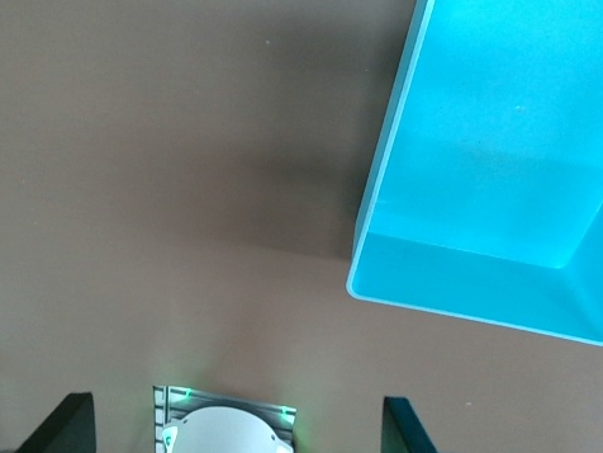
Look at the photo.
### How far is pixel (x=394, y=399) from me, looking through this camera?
141 mm

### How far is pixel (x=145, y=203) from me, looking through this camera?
507 mm

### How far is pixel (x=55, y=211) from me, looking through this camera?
519 mm

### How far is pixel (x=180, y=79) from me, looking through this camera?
440 mm

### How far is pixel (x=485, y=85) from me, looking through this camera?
428 mm

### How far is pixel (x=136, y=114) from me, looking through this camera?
459 mm

